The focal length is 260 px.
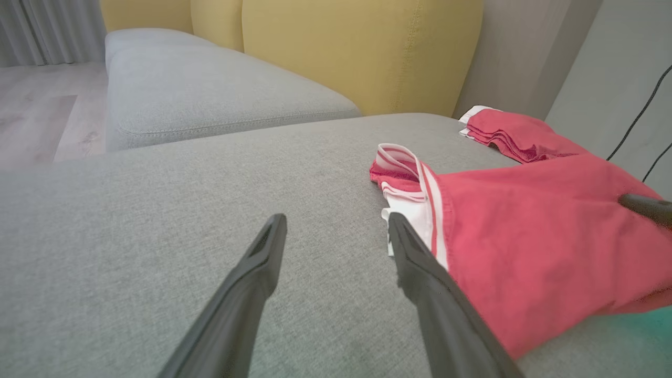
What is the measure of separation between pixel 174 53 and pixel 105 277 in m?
1.084

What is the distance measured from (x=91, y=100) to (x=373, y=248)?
2.097m

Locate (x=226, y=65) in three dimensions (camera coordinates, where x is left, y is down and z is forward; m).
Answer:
(0.348, -0.430, 0.799)

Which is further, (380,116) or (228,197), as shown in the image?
(380,116)

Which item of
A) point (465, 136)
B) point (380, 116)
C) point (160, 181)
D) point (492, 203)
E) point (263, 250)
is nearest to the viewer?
point (263, 250)

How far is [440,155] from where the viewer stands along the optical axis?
0.338 metres

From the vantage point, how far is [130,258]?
148 mm

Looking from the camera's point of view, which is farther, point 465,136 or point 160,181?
point 465,136

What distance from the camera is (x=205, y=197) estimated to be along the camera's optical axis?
0.201m

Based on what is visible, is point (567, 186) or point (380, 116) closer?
point (567, 186)

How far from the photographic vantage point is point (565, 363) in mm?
138

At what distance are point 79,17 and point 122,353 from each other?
11.885 feet

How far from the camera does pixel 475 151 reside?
373mm

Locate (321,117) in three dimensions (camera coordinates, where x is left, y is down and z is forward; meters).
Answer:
(0.036, -0.197, 0.605)

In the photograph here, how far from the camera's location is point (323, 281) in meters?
0.153

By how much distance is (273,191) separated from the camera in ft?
0.715

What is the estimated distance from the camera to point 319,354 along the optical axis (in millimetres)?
121

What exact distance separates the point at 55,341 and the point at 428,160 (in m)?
0.336

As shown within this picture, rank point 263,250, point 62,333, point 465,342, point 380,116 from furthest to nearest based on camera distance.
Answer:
1. point 380,116
2. point 62,333
3. point 263,250
4. point 465,342

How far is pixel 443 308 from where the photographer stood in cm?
6.8

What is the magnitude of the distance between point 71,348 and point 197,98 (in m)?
0.515

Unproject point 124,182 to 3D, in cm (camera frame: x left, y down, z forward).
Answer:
(17.9, -1.6, 21.1)

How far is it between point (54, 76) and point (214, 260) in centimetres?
298.3
